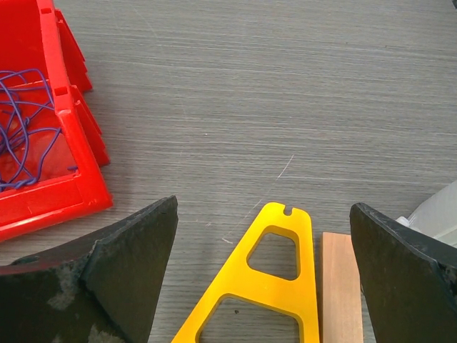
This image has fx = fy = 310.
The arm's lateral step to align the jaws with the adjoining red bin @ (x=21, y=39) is 20.3 cm left.
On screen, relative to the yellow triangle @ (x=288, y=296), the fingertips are higher.
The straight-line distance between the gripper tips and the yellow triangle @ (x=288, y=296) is 7.7 cm.
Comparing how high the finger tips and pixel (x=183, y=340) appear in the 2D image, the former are higher.
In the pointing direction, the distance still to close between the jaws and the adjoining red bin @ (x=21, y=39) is 16.4 cm.
